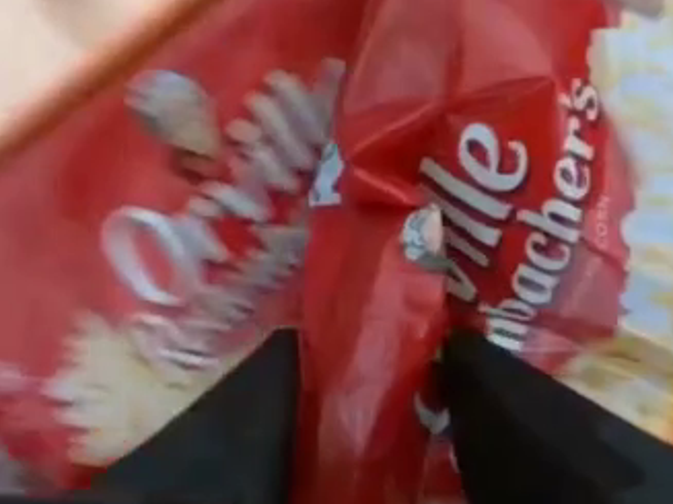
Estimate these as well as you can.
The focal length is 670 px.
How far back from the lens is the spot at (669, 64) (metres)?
0.114 m
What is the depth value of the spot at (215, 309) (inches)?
5.2 in
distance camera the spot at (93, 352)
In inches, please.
5.2 in
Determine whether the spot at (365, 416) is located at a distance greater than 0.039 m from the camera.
yes
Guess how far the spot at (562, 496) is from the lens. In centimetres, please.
6.7 cm
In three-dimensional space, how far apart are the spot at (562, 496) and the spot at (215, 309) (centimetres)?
8.1 cm
